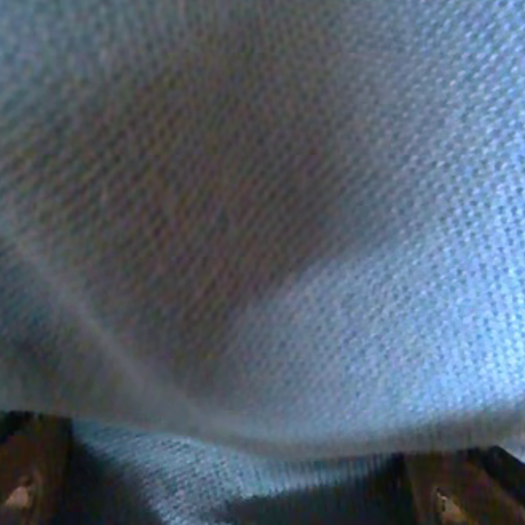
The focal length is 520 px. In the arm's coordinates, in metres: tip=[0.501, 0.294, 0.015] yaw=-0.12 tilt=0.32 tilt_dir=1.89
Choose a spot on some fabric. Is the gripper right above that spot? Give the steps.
Fabric: pixel (289, 208)
Where the gripper would land: (234, 422)
Offset right in the image ≈ 0.011 m
Offset up in the image ≈ 0.042 m
Image right, in the arm's axes = (cos(yaw), sin(yaw)) = (cos(-0.12), sin(-0.12)) = (0.993, -0.120)
Image up, in the arm's axes = (-sin(yaw), cos(yaw)) = (0.120, 0.993)
Move = offset right × image right + offset up × image up = 0.011 × (0.993, -0.120) + 0.042 × (0.120, 0.993) = (0.016, 0.040) m
Goal = tip + move = (0.501, 0.294) + (0.016, 0.040) = (0.517, 0.334) m
Length of the move = √(0.016² + 0.040²) = 0.043 m
Lined up (within 0.02 m)? 0.043 ≥ 0.02, so no
